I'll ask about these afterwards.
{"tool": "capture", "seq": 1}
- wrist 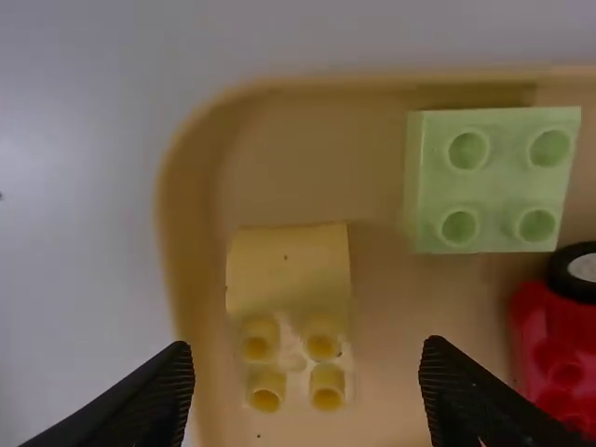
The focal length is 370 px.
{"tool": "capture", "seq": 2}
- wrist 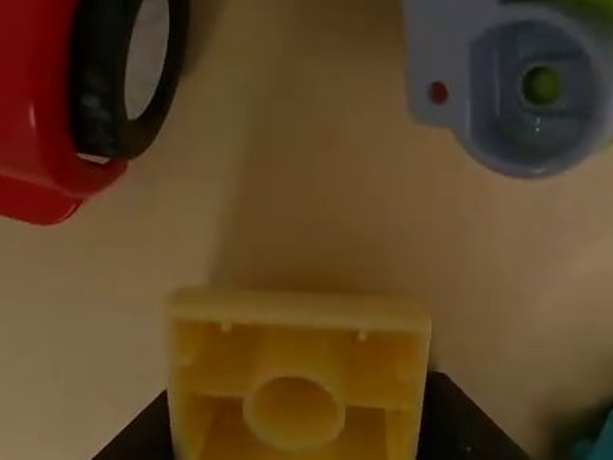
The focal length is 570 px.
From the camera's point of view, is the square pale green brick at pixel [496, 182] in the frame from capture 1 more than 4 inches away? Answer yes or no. No.
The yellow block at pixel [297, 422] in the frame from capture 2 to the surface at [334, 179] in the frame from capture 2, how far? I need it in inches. 1.4 inches.
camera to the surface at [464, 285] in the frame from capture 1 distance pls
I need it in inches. 4.3 inches.
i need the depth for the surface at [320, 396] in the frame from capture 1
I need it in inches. 3.6 inches.
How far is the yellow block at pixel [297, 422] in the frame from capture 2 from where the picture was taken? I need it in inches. 3.0 inches.
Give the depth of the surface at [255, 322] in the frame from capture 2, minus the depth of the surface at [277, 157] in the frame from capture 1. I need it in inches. -1.0 inches.
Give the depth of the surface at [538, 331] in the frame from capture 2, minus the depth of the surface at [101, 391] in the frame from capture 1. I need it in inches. -1.5 inches.
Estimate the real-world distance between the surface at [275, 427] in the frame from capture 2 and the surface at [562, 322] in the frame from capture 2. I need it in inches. 2.0 inches.
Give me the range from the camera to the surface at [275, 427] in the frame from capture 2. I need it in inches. 3.0 inches.
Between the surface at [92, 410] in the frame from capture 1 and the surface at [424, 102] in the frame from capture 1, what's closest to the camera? The surface at [92, 410] in the frame from capture 1.
